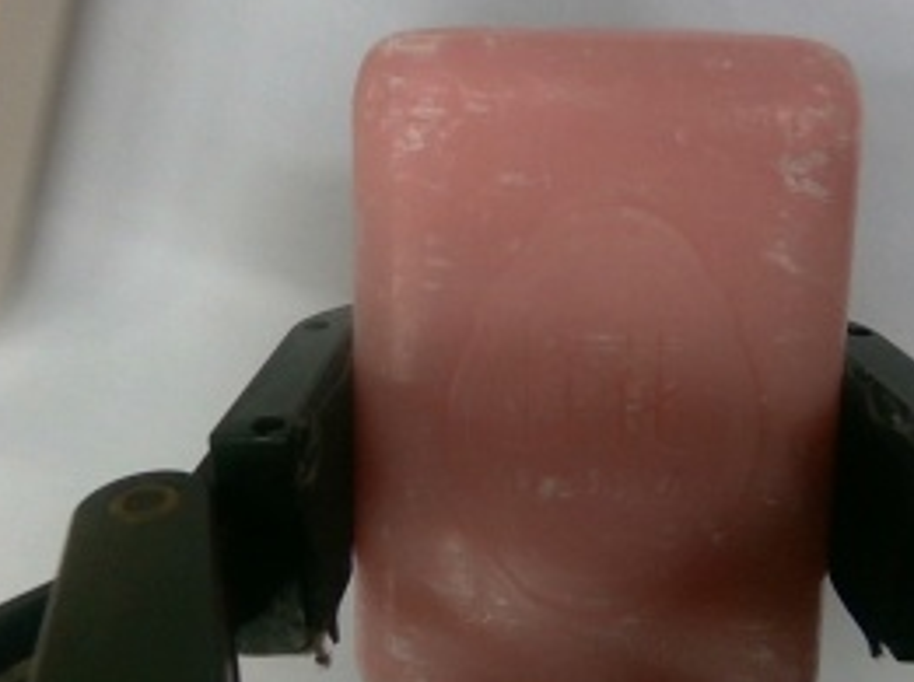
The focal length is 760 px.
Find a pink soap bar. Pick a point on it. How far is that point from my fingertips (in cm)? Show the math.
Where the fingertips would meet: pixel (559, 372), depth ≈ 11.2 cm
Pink soap bar: pixel (607, 176), depth ≈ 6.4 cm
Forward = object depth − fingertip depth = 6.4 − 11.2 = -4.8 cm
Right of the fingertips ≈ 0.0 cm
Down from the fingertips ≈ -1.9 cm
Straight-line distance = √(forward² + right² + down²) = √((-4.8)² + 0.0² + (-1.9)²) = 5.2 cm
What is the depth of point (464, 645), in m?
0.07
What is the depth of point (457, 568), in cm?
7.2
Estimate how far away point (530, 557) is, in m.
0.07
